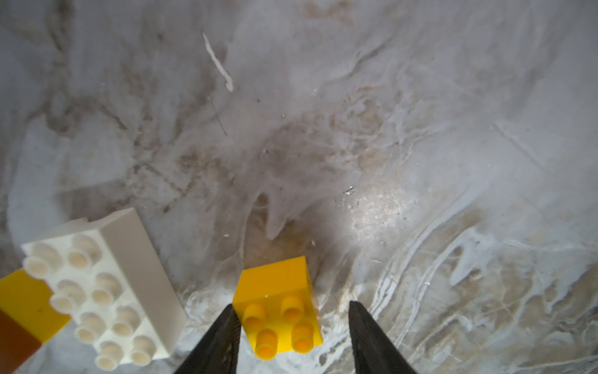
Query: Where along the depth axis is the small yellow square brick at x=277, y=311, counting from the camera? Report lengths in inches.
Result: 3.5 in
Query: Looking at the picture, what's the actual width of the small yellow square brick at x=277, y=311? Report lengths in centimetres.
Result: 3.1 cm
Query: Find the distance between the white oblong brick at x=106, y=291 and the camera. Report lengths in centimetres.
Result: 8.2 cm
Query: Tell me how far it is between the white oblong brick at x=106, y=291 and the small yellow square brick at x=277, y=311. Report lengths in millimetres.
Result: 67 mm
